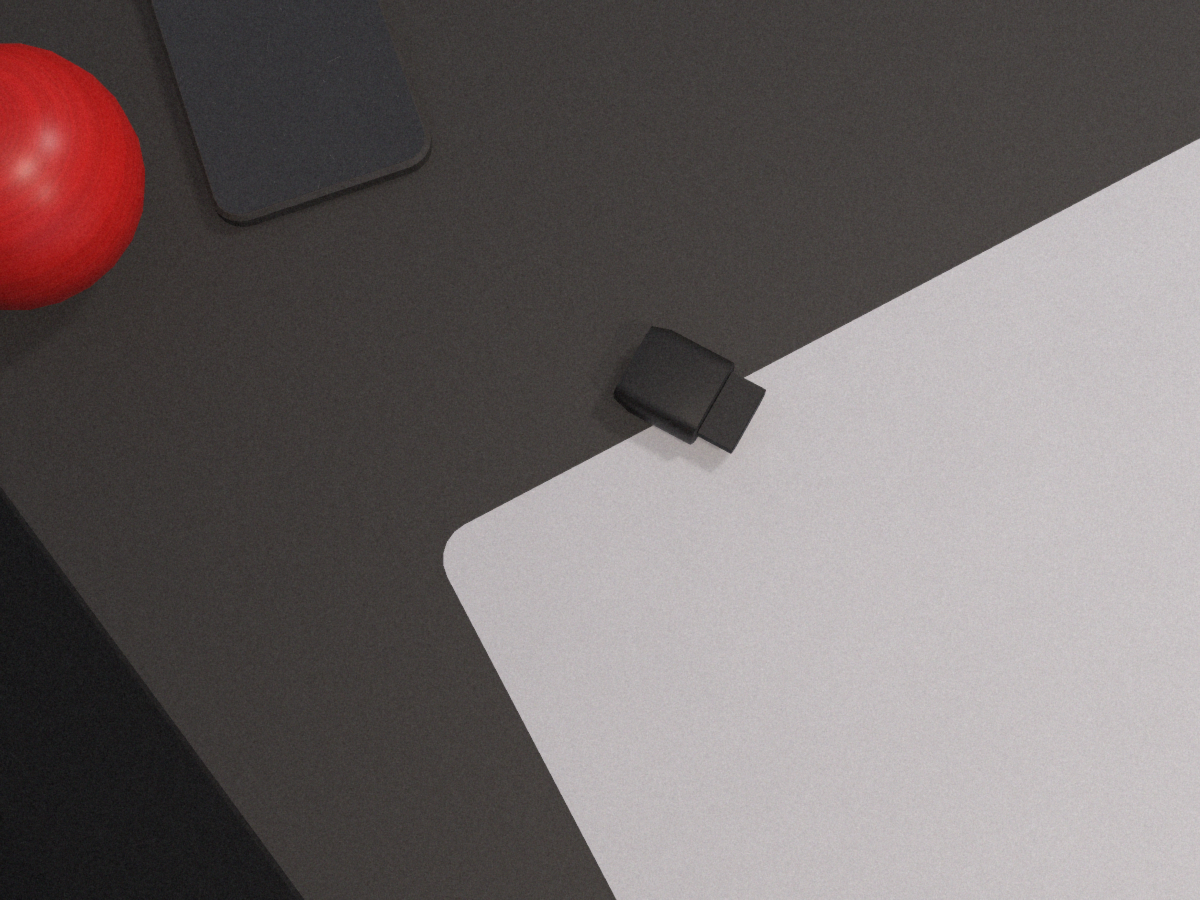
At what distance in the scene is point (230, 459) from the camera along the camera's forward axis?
22.36 inches

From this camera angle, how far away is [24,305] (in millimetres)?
547

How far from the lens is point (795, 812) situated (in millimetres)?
536

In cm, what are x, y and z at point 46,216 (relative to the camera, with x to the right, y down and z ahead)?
(-16.6, -7.0, 52.1)

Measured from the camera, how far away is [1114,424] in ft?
1.857

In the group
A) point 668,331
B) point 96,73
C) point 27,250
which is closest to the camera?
point 27,250

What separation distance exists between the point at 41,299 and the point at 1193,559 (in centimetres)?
37.3

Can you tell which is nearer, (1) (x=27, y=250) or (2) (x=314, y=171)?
(1) (x=27, y=250)

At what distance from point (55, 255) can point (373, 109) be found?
0.121 m

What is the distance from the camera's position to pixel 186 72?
59.4cm

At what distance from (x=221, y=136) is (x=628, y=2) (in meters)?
0.148

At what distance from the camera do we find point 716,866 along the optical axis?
0.532 meters

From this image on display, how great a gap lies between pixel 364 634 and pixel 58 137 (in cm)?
17.8

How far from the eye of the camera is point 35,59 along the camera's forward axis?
1.749 ft

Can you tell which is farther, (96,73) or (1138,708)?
(96,73)

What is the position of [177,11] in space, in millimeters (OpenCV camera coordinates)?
(-146, -151, 600)

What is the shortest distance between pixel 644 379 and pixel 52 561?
0.200 m

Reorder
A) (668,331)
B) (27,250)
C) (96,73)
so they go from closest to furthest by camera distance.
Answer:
(27,250) < (668,331) < (96,73)

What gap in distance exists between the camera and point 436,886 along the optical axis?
532mm

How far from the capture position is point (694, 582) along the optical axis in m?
0.555

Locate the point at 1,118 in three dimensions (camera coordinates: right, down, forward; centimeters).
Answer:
(-17.8, -9.8, 51.7)
